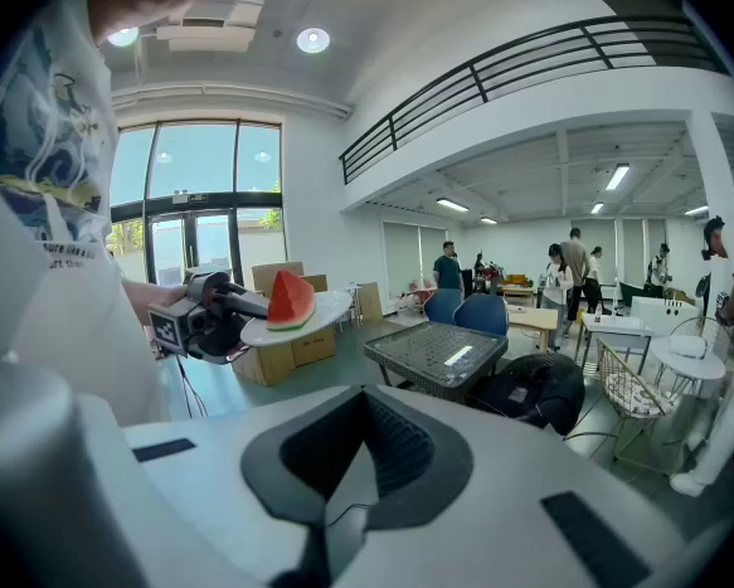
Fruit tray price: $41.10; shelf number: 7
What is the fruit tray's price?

The fruit tray's price is $41.10.

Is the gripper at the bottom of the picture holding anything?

No, the gripper at the bottom looks empty.

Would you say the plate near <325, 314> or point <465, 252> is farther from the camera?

Point <465, 252> sits farther back.

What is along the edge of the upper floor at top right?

It is a black metal railing.

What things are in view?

watermelon slice, white plate, grippers, cardboard boxes, blue chairs, tables, black bag, people, windows, railing, ceiling lights

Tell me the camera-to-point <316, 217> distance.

Looks like 363 cm.

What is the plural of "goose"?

The plural of "goose" is "geese".

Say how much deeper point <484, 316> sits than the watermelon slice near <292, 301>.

Point <484, 316> is 106 cm farther back.

